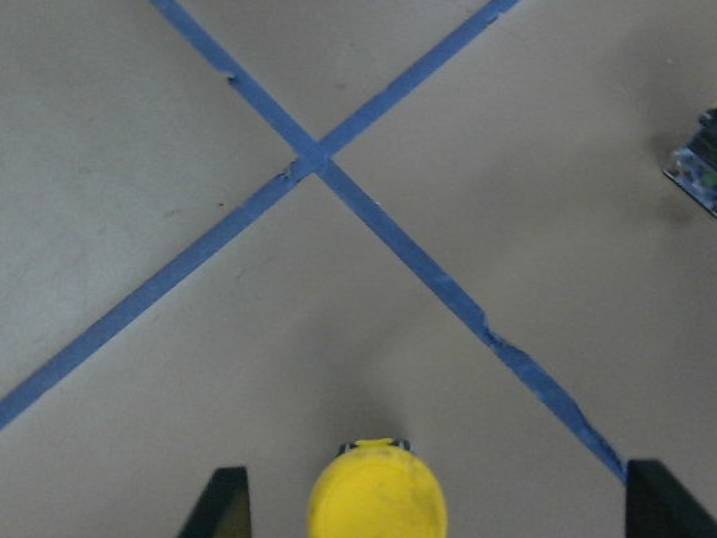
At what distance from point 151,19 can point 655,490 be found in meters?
0.300

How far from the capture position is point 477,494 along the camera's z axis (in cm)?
24.2

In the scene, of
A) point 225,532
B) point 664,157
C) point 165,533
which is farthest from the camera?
point 664,157

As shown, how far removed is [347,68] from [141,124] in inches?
3.94

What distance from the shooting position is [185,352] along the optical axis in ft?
0.865

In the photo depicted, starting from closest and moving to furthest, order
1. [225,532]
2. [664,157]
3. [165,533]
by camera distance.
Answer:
1. [225,532]
2. [165,533]
3. [664,157]

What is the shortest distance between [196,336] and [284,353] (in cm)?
3.8

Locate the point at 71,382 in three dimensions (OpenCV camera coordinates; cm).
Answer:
(-11.9, 4.7, 26.3)

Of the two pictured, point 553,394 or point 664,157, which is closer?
point 553,394

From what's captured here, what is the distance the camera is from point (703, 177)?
0.257 metres

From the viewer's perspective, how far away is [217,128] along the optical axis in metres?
0.291

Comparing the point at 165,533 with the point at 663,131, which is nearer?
the point at 165,533

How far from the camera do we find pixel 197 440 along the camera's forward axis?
25.4 centimetres

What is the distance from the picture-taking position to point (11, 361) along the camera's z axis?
26.7cm

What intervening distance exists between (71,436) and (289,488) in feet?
0.300

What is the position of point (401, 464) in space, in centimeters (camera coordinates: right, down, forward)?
(1.2, 5.5, 17.6)

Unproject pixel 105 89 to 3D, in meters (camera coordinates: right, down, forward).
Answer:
(-0.121, -0.086, 0.301)

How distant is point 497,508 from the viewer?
0.240 meters

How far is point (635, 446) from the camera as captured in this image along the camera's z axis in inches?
9.57

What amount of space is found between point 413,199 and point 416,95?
53 millimetres

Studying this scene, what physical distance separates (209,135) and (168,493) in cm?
15.6

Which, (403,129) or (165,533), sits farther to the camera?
(403,129)

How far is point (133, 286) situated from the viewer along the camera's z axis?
27.3 cm
